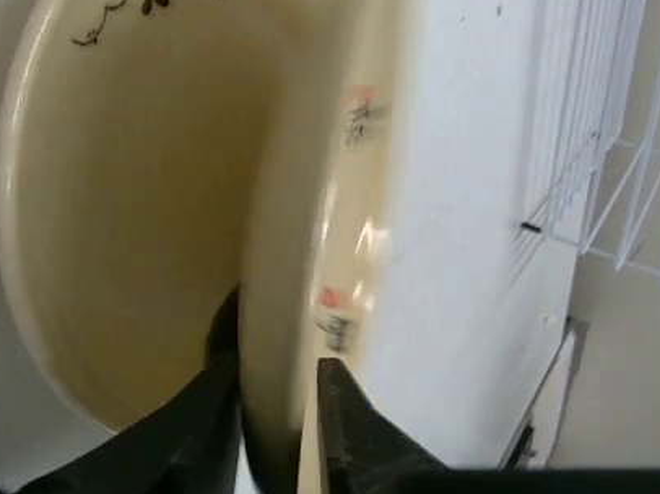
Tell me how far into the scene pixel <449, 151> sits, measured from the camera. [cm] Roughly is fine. 35
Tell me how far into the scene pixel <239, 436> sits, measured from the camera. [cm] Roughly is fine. 14
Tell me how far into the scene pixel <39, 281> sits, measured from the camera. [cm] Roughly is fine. 14
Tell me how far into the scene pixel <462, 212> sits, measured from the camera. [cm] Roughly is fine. 39
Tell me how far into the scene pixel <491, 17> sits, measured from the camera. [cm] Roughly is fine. 36
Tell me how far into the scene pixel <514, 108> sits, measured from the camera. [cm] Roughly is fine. 44
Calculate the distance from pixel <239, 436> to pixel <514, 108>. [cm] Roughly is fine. 35
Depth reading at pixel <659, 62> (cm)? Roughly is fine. 75
